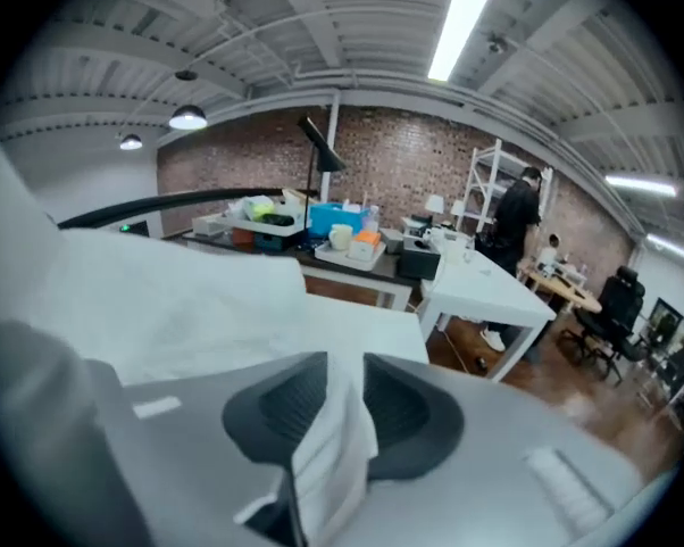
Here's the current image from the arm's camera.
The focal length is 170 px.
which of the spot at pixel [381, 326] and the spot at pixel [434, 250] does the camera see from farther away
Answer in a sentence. The spot at pixel [434, 250] is further away.
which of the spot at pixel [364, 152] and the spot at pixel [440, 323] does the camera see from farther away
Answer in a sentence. The spot at pixel [364, 152] is further away.
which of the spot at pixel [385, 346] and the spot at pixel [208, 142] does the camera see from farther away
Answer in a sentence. The spot at pixel [208, 142] is further away.
